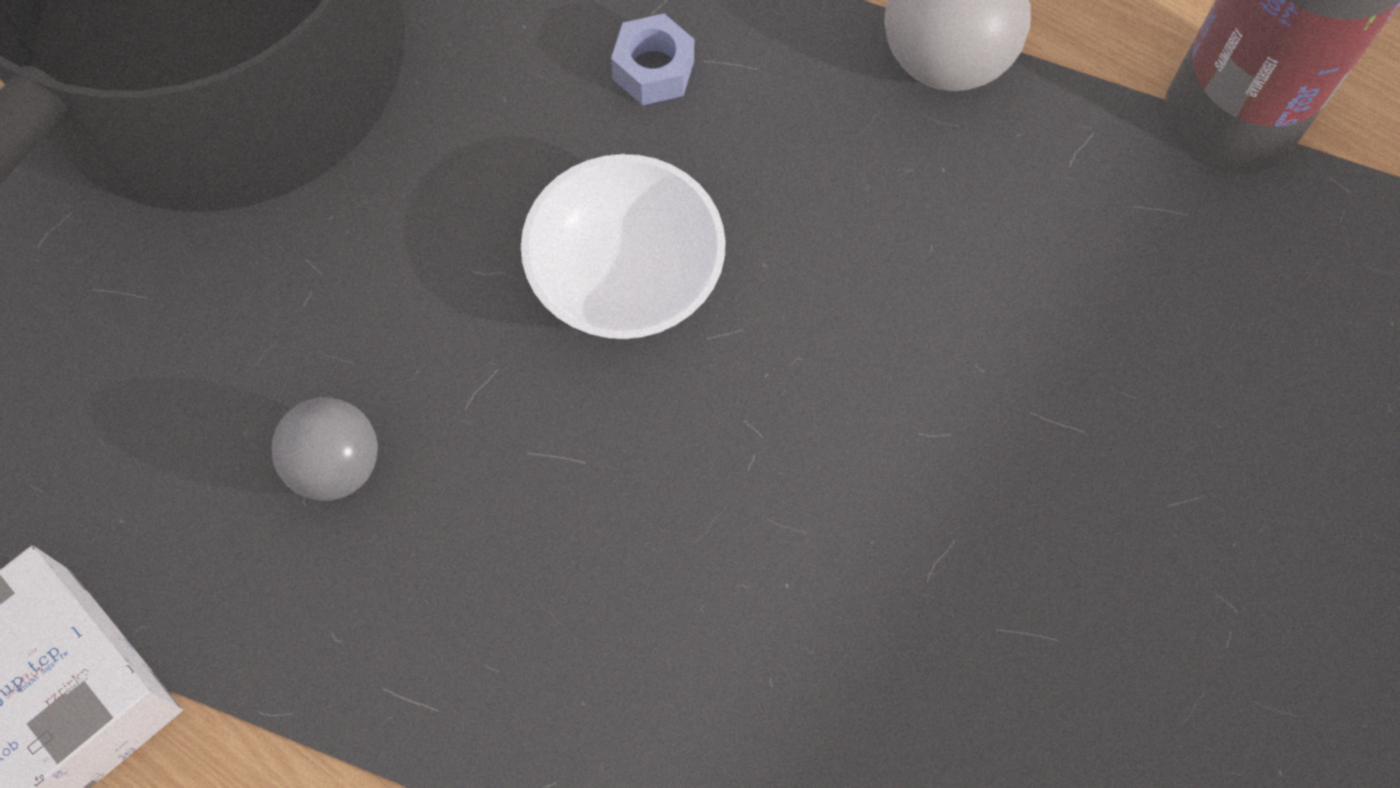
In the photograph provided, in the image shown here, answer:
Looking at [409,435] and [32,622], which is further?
[409,435]

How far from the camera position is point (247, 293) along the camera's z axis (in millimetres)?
647

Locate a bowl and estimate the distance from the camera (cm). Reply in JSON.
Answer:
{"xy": [623, 246], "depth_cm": 65.2}

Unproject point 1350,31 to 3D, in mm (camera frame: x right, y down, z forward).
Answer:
(239, -133, 572)

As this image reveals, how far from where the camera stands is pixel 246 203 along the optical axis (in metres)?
0.66

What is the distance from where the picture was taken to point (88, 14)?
689 mm

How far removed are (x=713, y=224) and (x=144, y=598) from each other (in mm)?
267

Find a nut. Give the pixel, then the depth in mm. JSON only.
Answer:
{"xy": [653, 40], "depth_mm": 683}

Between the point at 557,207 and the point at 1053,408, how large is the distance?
0.22 metres

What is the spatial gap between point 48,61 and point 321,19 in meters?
0.17

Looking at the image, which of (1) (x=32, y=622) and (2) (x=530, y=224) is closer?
(1) (x=32, y=622)

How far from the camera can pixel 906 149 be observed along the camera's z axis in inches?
26.56

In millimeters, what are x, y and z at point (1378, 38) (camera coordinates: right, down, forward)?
(305, -160, 699)

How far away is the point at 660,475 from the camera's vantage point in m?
0.62

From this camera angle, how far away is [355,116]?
2.148 ft

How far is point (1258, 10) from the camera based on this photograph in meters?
0.58

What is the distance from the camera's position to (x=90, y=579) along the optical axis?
60.3 cm

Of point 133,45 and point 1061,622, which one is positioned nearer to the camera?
point 1061,622

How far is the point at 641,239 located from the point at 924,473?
15.3cm
